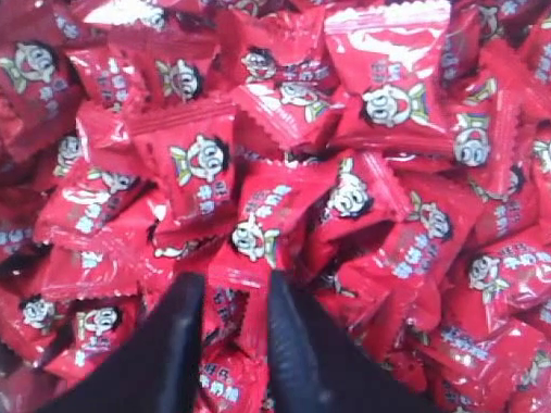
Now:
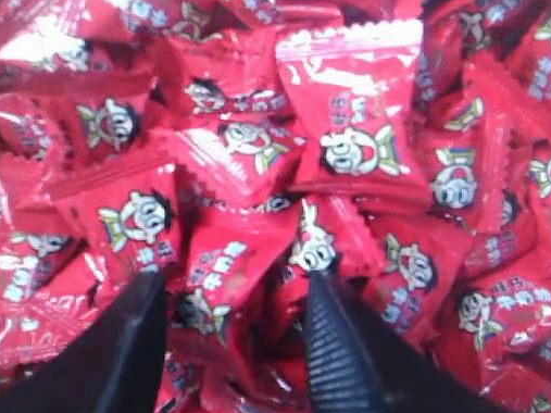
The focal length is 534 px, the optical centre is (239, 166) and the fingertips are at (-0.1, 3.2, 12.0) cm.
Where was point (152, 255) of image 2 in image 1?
[210, 193]
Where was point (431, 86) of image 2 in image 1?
[453, 66]
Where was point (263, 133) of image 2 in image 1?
[311, 92]
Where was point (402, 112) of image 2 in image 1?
[432, 75]
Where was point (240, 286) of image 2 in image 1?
[288, 215]
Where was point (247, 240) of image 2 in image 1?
[292, 184]
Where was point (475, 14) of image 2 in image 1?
[491, 8]
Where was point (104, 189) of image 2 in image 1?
[176, 130]
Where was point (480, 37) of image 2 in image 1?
[495, 28]
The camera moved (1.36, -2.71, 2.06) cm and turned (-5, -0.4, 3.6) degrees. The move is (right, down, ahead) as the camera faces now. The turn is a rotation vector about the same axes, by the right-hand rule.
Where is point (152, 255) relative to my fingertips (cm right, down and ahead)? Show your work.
Same point in image 1: (210, 193)
Lens distortion: small
Without the rotation = (210, 193) rotated by (5, 0.4, -3.6) degrees = (214, 148)
Disparity in y = 148 - 255 = -107 px
Pixels from centre = 148 - 166 = -18 px
Depth = (focal length * move down - pixels from centre * move ahead) / disparity = (534 * (-2.71) - (-18) * 2.06) / (-107) = (-1447.14 - (-37.08)) / (-107) = -1410.06 / (-107) = 13.2 cm
Right of the camera = (x - centre x) * depth / focal length = (152 - 239) * 13.2 / 534 = -2.2 cm
Down from the camera = (y - centre y) * depth / focal length = (255 - 166) * 13.2 / 534 = 2.2 cm
Offset = (right, down, depth) - fingertips = (-2.2, 2.2, 13.2) - (-0.1, 3.2, 12.0) = (-2.1, -1.0, 1.2) cm
Between the fingers? maybe
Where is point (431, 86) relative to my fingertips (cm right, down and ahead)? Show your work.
Same point in image 1: (453, 66)
Lens distortion: small
Without the rotation = (453, 66) rotated by (5, 0.4, -3.6) degrees = (454, 3)
Disparity in y = 3 - 86 = -83 px
Pixels from centre = 3 - 166 = -163 px
Depth = (focal length * move down - pixels from centre * move ahead) / disparity = (534 * (-2.71) - (-163) * 2.06) / (-83) = (-1447.14 - (-335.78)) / (-83) = -1111.36 / (-83) = 13.4 cm
Right of the camera = (x - centre x) * depth / focal length = (431 - 239) * 13.4 / 534 = 4.8 cm
Down from the camera = (y - centre y) * depth / focal length = (86 - 166) * 13.4 / 534 = -2.0 cm
Offset = (right, down, depth) - fingertips = (4.8, -2.0, 13.4) - (-0.1, 3.2, 12.0) = (4.9, -5.2, 1.4) cm
Between the fingers? no
